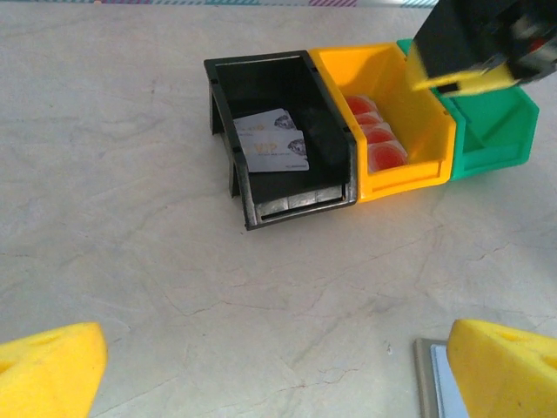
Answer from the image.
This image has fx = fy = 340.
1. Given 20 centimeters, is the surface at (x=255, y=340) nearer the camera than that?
No.
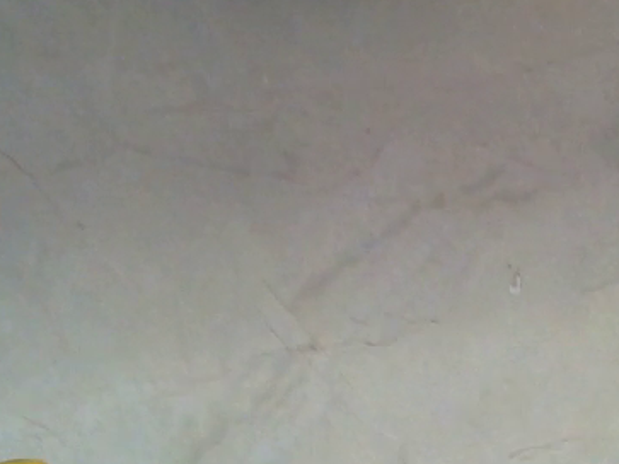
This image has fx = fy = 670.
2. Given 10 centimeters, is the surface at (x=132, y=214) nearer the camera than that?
No.
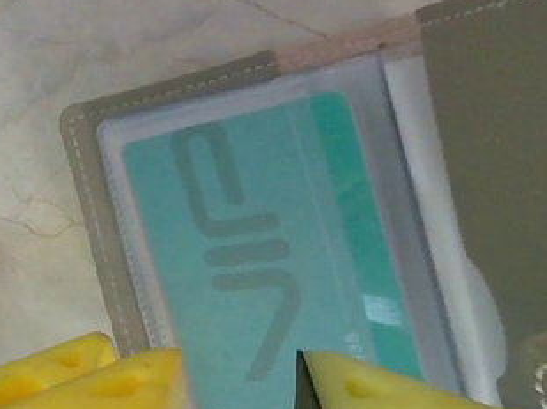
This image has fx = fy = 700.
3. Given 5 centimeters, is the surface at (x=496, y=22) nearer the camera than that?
No.
